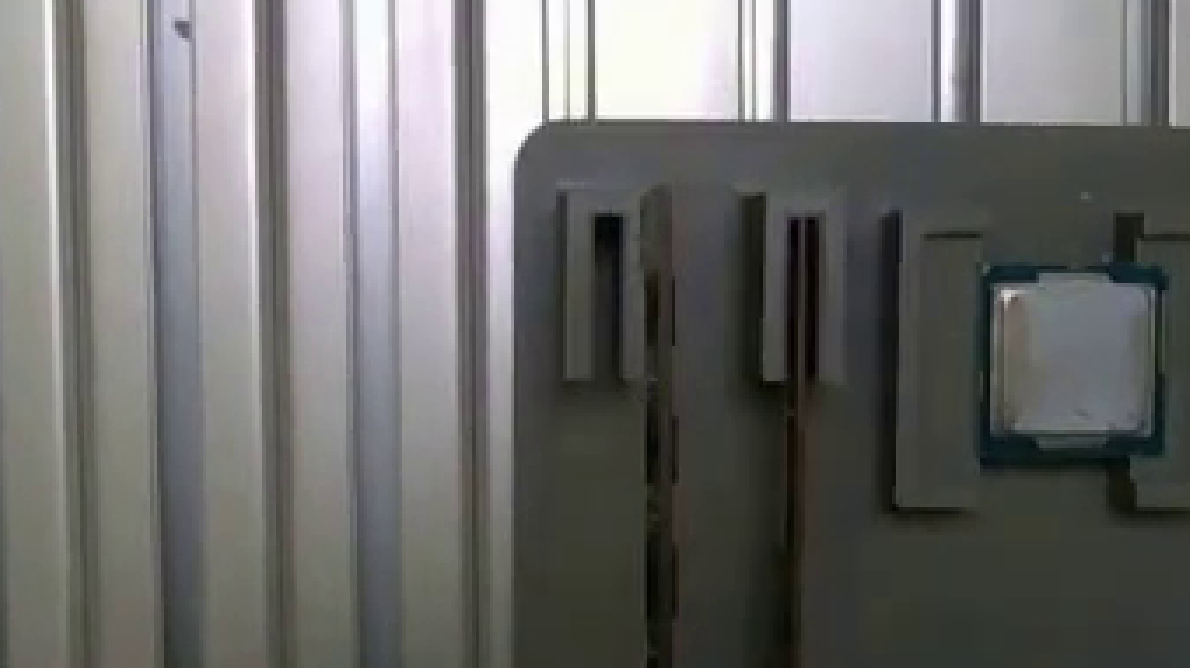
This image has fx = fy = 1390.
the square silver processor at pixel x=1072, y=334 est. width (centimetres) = 3.2
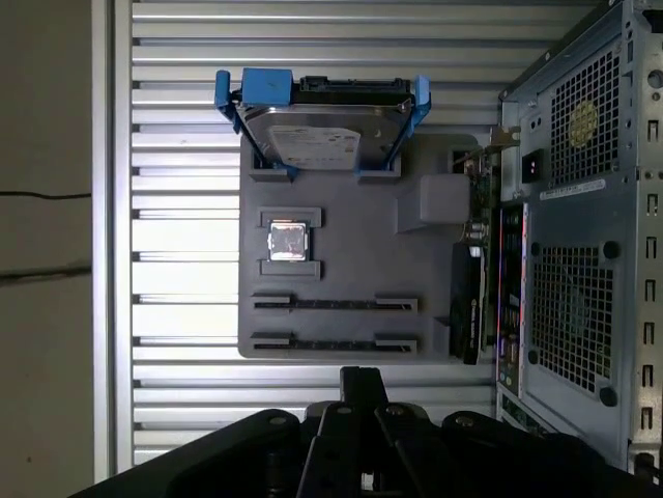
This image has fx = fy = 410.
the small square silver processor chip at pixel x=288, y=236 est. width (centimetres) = 3.4
